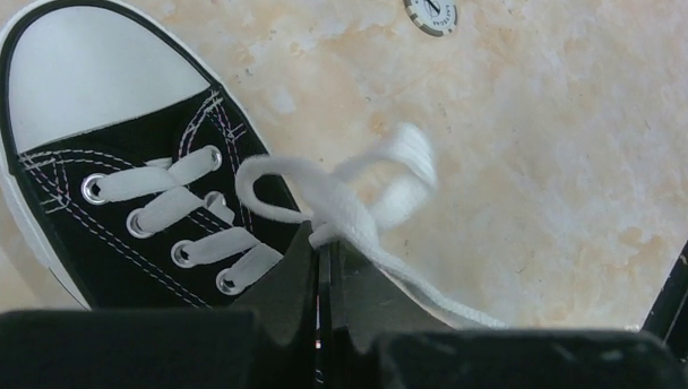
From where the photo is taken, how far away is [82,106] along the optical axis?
0.152m

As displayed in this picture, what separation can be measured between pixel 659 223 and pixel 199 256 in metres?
0.357

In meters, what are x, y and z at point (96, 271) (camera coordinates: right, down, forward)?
(-0.078, 0.024, 0.152)

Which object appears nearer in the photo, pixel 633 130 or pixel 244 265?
pixel 244 265

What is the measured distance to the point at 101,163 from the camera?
0.150m

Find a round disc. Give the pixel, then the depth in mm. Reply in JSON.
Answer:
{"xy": [431, 6], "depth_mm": 299}

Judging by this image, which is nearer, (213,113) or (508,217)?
(213,113)

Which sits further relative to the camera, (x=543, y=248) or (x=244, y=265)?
(x=543, y=248)

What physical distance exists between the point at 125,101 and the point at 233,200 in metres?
0.051

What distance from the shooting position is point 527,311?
0.934ft

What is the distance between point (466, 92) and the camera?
0.301 meters

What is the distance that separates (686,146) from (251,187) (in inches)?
16.02

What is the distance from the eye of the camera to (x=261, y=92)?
0.230 meters

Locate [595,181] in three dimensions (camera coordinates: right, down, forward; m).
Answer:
(0.175, -0.009, 0.346)

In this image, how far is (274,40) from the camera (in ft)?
0.787

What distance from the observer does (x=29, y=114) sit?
0.481ft

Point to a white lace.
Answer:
(349, 195)

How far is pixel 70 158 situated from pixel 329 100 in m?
0.133

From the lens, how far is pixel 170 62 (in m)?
0.174
